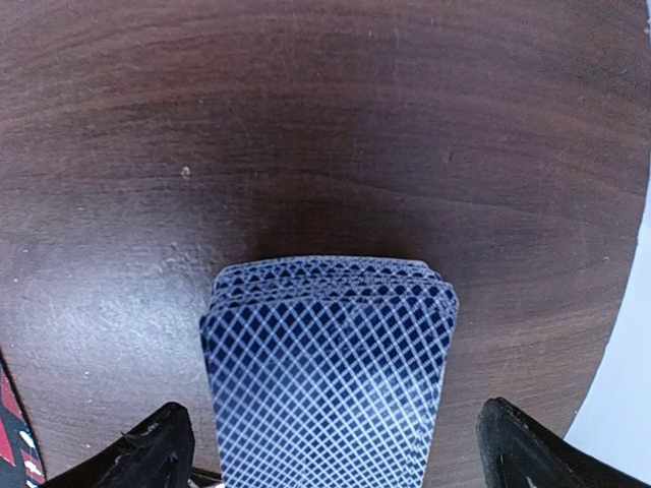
**Along the viewing direction, how far away is the surface at <597, 66>?**
8.7 centimeters

**Work out whether the surface at <580, 235> or the surface at <268, 467> is the more distant one.**
The surface at <580, 235>

**How far into the scene is the surface at <454, 300>, counting from the camera?**
8.3 centimeters

**How far is the surface at <498, 204> from the surface at <580, 235>?**
4.2 centimeters

**In three-dimensional space, how far apart are the surface at <454, 300> and the surface at <98, 228>?**
10.8 centimeters

**Depth order question: does the surface at <292, 391> come after the surface at <498, 204> going away from the camera?**
Nope

**What's the as-the-crow-flies distance from the surface at <268, 467> to the surface at <292, 391>?**
3.1 centimeters

**How far does the camera sit from the surface at <98, 228>?**
9.4 centimeters

